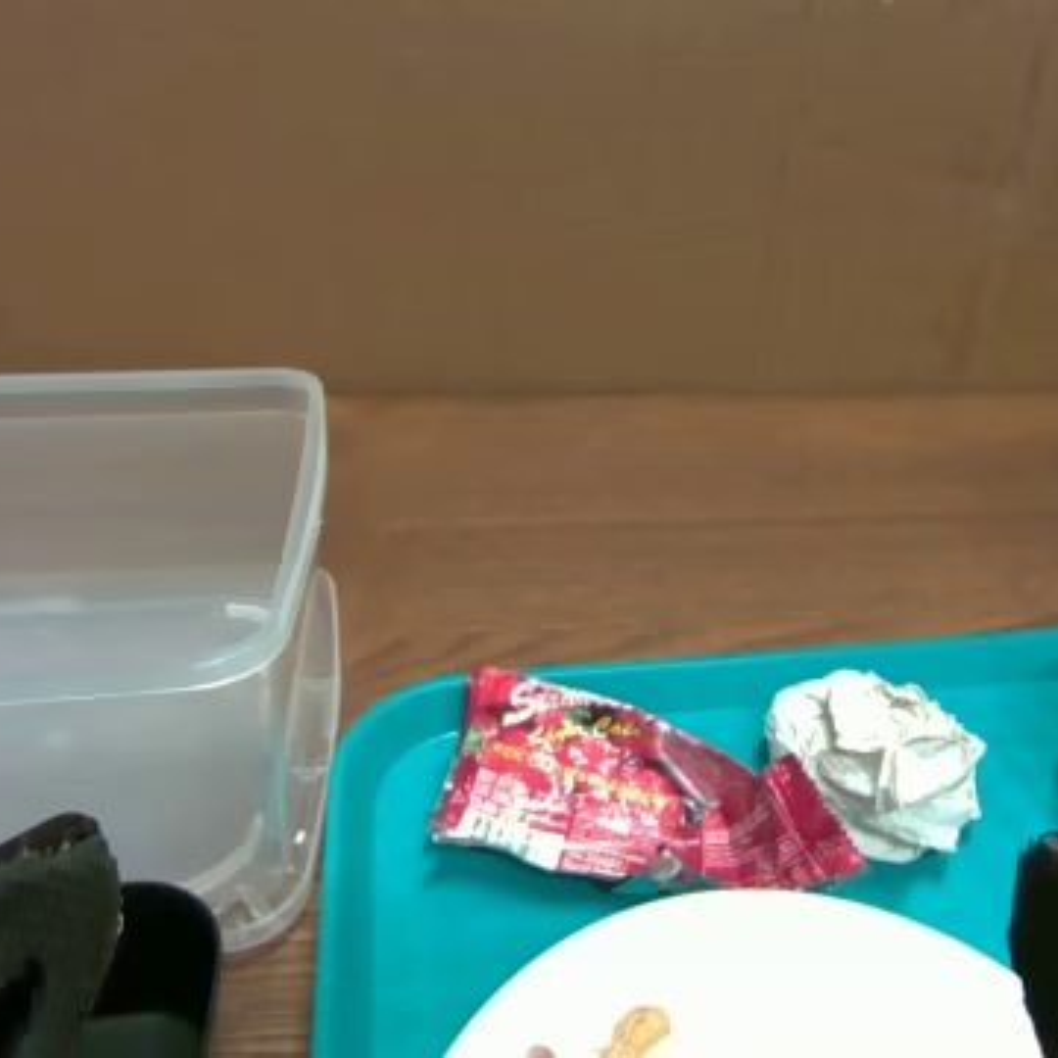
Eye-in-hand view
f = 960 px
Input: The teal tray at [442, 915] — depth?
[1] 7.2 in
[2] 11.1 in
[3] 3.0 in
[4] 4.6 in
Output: 2
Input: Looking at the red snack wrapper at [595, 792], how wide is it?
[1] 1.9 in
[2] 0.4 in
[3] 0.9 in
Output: 1
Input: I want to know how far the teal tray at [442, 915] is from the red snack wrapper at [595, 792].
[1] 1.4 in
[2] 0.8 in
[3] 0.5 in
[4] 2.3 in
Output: 4
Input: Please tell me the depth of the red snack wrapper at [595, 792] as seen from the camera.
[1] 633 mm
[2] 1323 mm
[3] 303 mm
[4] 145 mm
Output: 3
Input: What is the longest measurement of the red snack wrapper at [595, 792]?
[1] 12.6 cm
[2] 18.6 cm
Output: 1
